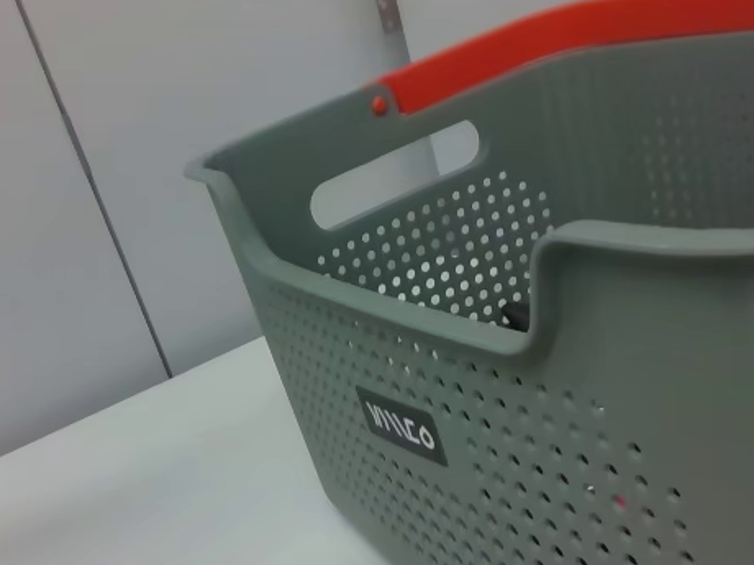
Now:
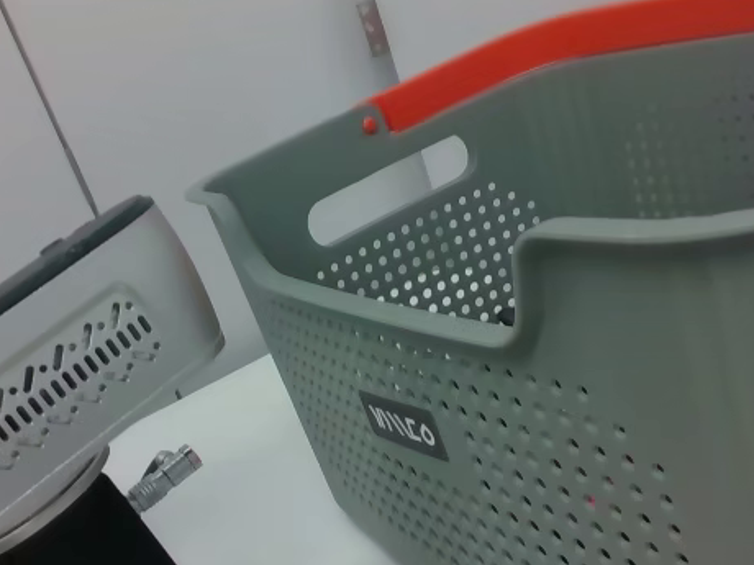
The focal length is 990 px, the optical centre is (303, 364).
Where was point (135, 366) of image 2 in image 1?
moved
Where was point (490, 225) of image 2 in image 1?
[499, 215]
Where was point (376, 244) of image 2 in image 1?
[380, 231]
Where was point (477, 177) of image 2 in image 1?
[488, 165]
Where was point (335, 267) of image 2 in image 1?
[336, 252]
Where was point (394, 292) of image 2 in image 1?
[396, 281]
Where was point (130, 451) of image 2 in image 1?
[117, 430]
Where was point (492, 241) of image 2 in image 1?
[500, 232]
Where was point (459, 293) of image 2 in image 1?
[463, 285]
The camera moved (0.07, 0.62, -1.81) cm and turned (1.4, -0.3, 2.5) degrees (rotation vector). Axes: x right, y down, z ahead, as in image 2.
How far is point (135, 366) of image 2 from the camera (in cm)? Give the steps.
Same point in image 1: it moved, so can't triangulate
Depth ≈ 28.4 cm
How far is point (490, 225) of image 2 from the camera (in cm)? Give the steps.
Same point in image 1: (499, 215)
Lens distortion: small
With the camera's turn undone = (499, 215) rotated by (-1.4, 0.3, -2.5) degrees = (498, 231)
Disparity in x = 498 − 490 = 8 px, too small to triangulate
Depth ≈ 58.2 cm
